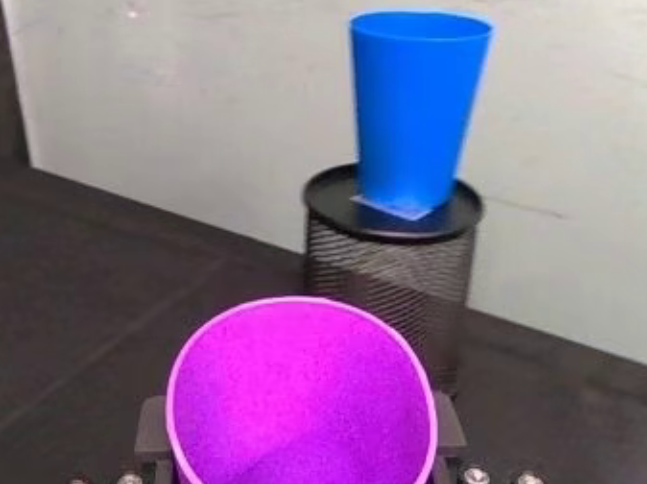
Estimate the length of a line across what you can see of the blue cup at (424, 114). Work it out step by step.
Real size: about 5.0 cm
Endpoints: (356, 114), (469, 114)
Size in the image = 469 - 356 = 113 px
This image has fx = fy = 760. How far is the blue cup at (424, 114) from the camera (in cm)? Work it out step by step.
Depth = focal length * real size / size in the image = 760 * 5.0 / 113 = 33.6 cm
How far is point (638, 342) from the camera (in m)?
0.664
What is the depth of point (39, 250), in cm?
50.9
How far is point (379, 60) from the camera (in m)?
0.326
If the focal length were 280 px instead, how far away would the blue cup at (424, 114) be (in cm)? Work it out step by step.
Depth = focal length * real size / size in the image = 280 * 5.0 / 113 = 12.4 cm
